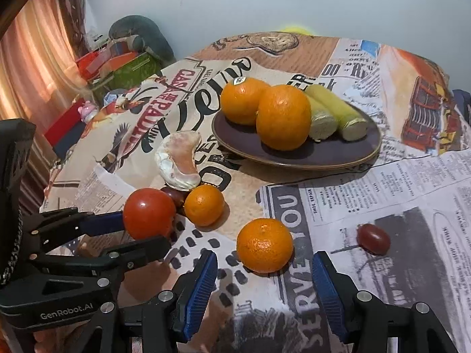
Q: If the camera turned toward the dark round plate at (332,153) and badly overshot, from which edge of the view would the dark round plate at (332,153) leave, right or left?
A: left
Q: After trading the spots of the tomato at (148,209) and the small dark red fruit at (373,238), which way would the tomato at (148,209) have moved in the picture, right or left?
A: right
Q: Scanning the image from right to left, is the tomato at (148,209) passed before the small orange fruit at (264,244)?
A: no
